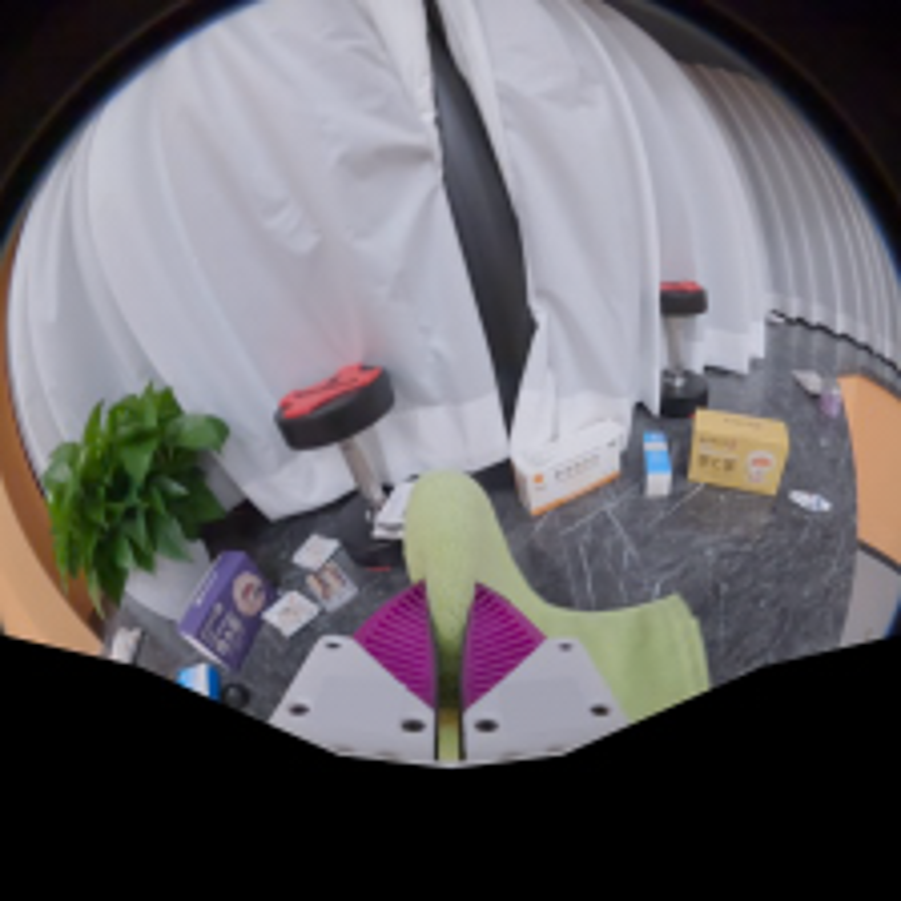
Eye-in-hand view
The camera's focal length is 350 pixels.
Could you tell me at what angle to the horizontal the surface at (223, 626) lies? 87°.
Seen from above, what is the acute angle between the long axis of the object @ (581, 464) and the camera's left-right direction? 14°.
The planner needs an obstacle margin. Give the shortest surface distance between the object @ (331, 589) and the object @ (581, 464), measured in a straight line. 27.6 centimetres.
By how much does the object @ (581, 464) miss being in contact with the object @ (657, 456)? 4.3 centimetres.
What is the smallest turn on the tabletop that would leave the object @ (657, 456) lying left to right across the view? 60°.
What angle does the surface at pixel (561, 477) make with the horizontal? 87°.
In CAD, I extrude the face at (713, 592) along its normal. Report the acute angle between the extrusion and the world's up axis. 0°.
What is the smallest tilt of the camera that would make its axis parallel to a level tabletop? 30°.
